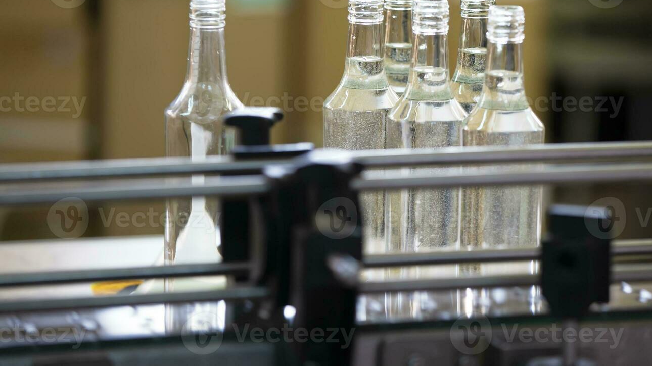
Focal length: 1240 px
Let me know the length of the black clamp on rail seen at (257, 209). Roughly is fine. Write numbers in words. Six inches
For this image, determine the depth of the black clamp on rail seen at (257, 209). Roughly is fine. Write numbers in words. Thirty-four inches
